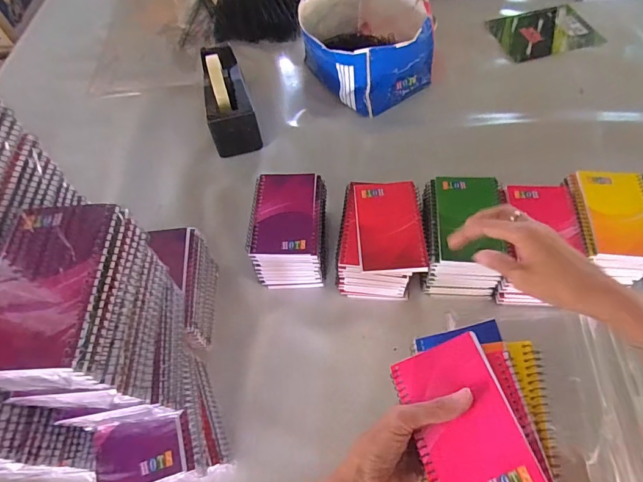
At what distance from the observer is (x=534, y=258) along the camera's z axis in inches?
14.83

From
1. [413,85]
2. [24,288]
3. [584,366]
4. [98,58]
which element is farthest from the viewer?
[98,58]

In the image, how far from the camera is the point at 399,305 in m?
0.567

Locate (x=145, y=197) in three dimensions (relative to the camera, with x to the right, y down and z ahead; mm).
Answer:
(-283, -70, 663)

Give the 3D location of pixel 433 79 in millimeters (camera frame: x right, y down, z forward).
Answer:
(211, -305, 780)

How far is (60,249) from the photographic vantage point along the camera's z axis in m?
0.405

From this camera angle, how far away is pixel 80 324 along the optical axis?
0.280 m

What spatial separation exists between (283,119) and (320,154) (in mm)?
129

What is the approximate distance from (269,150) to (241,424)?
1.400ft

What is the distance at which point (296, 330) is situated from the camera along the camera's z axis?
0.558 metres

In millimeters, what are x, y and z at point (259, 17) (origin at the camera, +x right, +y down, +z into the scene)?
(-124, -450, 833)

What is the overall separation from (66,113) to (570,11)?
999 mm

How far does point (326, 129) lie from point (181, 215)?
280 mm

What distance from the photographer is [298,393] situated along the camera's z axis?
1.676 ft

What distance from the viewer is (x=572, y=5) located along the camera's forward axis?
85.8 cm

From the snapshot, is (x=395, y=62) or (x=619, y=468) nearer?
(x=619, y=468)

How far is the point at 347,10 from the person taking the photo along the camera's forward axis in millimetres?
789

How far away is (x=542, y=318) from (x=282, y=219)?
0.359m

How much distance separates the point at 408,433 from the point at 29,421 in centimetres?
32.4

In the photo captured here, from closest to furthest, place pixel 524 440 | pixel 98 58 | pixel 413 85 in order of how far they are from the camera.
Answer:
pixel 524 440 → pixel 413 85 → pixel 98 58

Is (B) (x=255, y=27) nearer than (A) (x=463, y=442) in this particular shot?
No

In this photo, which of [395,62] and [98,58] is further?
[98,58]

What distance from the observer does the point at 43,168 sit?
1.302 ft
